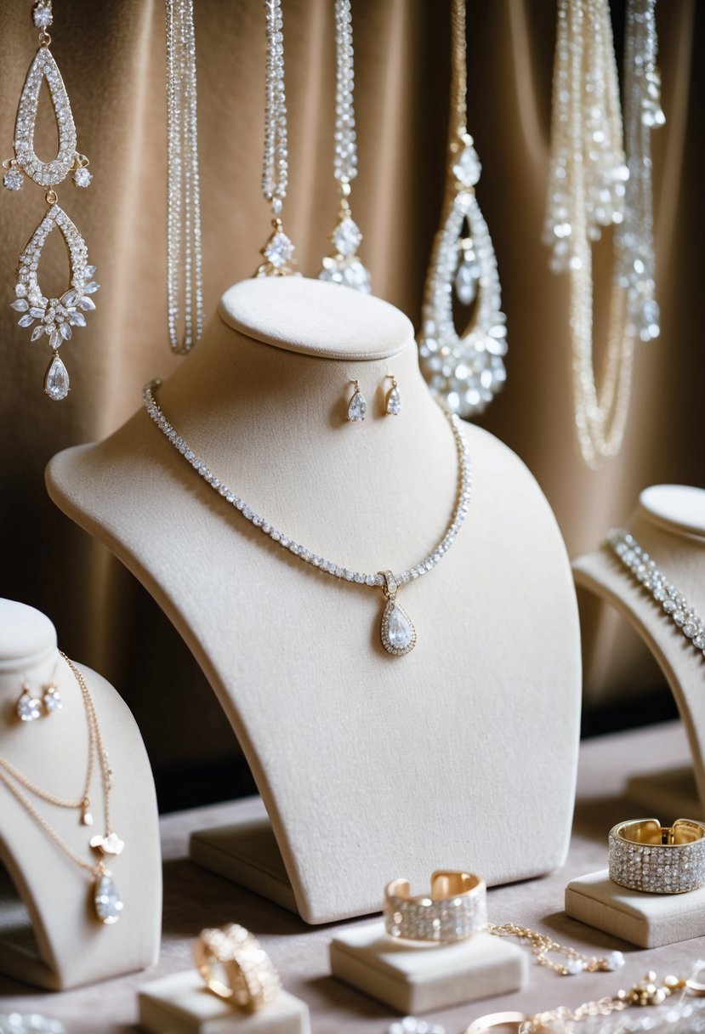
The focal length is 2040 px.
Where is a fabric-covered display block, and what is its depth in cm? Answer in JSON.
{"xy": [426, 969], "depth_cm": 65.8}
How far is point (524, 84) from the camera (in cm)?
91.9
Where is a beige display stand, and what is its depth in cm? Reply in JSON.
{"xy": [315, 630], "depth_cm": 73.2}
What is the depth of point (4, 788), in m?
0.669
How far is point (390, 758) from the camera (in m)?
0.732
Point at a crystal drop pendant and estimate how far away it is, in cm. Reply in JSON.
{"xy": [29, 122], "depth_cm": 72.4}
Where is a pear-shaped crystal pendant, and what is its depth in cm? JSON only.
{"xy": [470, 278], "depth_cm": 88.8}
